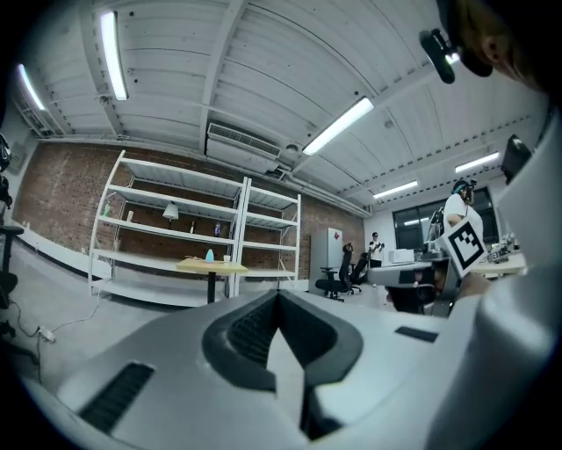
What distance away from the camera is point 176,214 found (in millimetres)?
1481

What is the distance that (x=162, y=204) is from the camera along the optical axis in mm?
1536

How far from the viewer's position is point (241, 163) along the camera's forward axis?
2391 millimetres

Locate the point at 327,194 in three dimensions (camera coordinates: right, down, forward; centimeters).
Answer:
(120.0, -76.4, 327.5)

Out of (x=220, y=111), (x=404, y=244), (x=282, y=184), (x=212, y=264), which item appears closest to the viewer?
(x=212, y=264)

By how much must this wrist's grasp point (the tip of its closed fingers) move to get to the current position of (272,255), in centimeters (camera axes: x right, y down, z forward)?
(-18.6, 57.1, 249.0)

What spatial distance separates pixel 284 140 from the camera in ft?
7.088

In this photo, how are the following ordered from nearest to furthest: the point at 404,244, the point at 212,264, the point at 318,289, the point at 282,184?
the point at 212,264, the point at 318,289, the point at 282,184, the point at 404,244

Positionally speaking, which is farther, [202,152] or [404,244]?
[404,244]

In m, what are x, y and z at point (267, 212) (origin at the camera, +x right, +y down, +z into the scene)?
(-0.294, -0.248, 2.724)

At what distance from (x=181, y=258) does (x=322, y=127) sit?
309.4 cm

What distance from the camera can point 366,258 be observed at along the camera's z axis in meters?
2.802

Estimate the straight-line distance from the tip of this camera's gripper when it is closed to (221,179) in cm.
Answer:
192.7

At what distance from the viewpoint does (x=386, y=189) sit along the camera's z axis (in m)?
3.297

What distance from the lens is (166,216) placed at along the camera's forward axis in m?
1.424

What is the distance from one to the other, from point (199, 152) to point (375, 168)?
373.7 centimetres

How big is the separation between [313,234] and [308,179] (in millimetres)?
1457

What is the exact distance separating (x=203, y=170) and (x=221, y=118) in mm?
1009

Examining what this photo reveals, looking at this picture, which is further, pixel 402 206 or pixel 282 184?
pixel 402 206

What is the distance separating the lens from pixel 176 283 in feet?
5.422

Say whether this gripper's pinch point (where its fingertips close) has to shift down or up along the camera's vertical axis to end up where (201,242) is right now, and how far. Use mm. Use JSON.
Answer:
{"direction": "down", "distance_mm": 244}

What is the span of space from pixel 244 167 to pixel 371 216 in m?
4.790

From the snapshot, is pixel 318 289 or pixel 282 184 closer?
pixel 318 289

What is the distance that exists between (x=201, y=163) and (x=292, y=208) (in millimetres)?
2186

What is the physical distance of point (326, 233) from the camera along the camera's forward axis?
8.947 feet

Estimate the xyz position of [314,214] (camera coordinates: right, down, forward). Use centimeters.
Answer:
(88.3, -27.0, 344.4)

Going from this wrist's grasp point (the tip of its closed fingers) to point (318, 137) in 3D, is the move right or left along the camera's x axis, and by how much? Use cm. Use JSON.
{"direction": "right", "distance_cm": 50.6}
